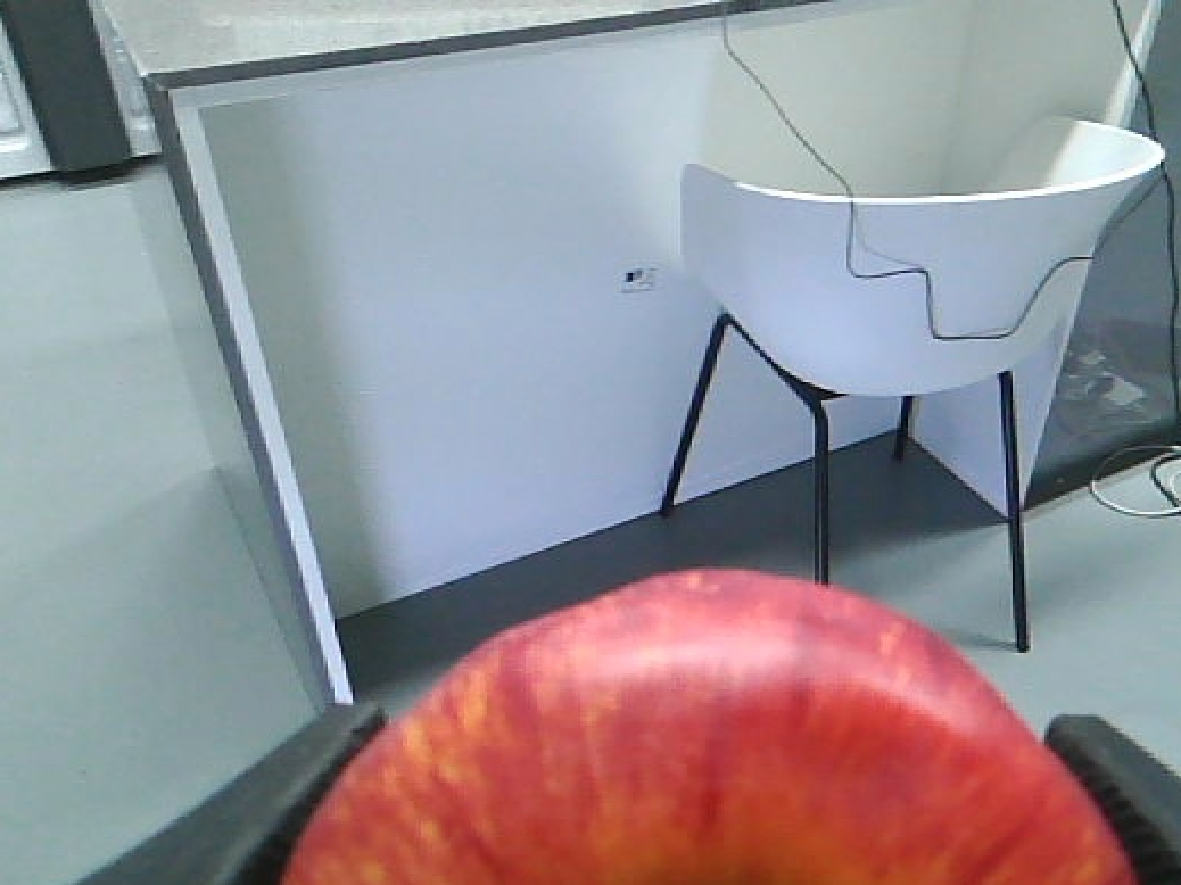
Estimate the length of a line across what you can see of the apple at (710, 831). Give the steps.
True span ≈ 6.5 cm
Endpoints: (306, 831), (1111, 831)
Span in pixels = 1111 − 306 = 805 px
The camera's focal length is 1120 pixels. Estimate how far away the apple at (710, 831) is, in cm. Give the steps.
Distance from the camera = focal length × true span / span in pixels = 1120 × 6.5 / 805 = 9.0 cm
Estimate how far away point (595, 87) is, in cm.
142.1
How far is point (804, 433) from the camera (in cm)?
204.3
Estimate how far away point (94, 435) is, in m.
2.055
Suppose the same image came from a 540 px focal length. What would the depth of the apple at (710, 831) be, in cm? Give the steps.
Distance from the camera = focal length × true span / span in pixels = 540 × 6.5 / 805 = 4.4 cm
